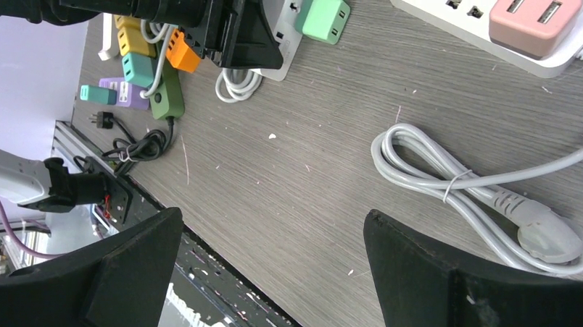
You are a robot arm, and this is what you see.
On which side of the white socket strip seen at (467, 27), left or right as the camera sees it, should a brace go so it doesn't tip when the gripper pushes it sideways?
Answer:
Right
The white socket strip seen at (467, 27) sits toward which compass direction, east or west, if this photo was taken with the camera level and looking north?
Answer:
East
